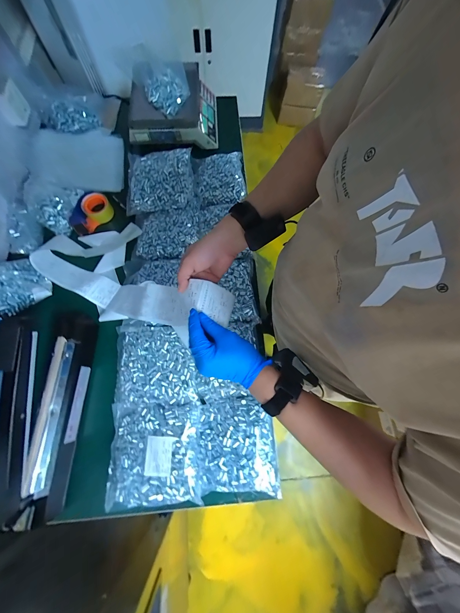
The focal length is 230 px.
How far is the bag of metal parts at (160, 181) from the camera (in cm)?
74.1
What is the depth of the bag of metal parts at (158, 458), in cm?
54.5
